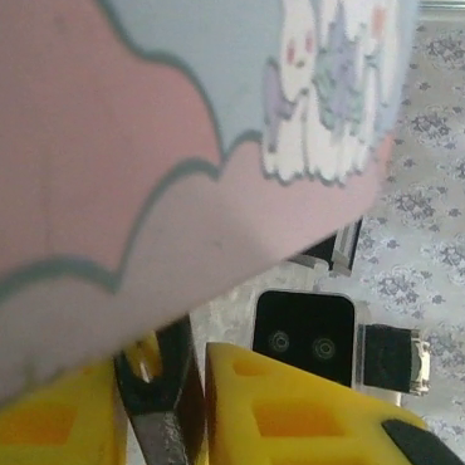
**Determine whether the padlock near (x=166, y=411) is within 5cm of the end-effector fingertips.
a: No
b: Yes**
b: Yes

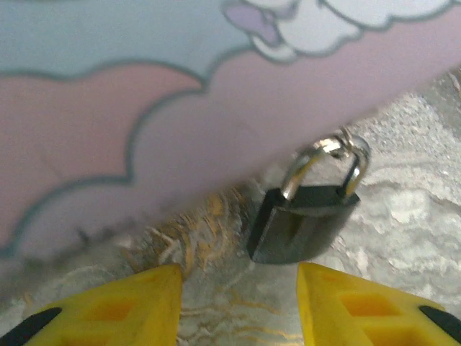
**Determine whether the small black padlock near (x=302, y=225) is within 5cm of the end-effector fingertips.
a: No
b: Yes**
b: Yes

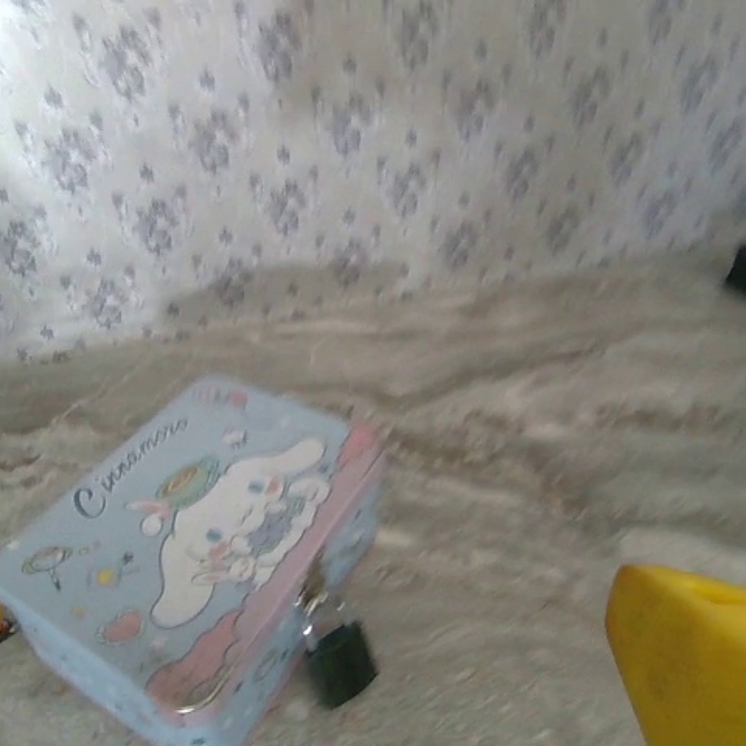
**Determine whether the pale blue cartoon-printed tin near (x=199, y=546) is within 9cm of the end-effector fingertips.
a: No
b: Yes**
a: No

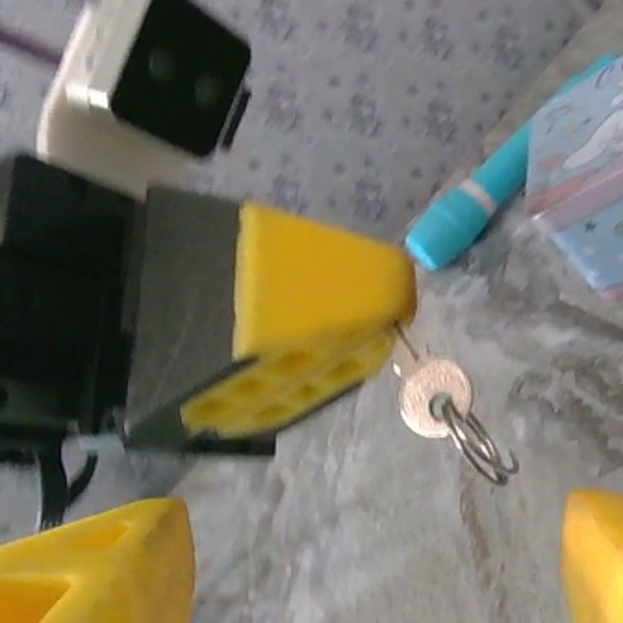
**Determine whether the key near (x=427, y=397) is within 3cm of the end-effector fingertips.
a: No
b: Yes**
a: No

